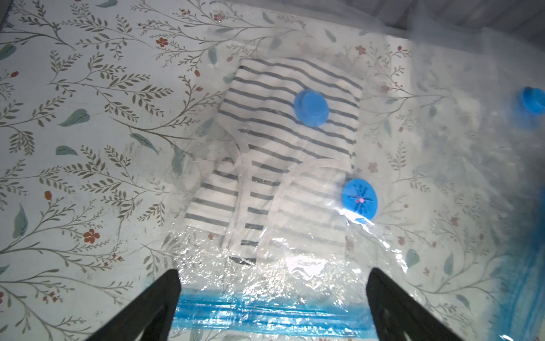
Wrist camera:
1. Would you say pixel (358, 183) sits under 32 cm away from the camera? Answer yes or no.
Yes.
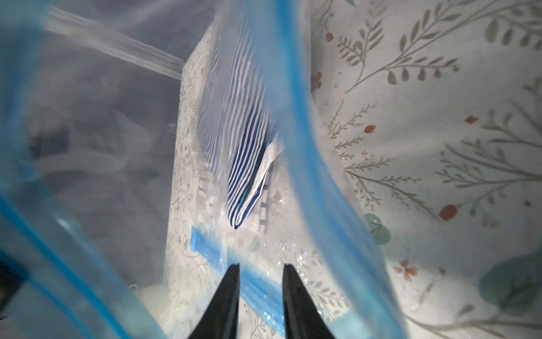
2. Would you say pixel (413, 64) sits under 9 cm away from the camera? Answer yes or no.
No.
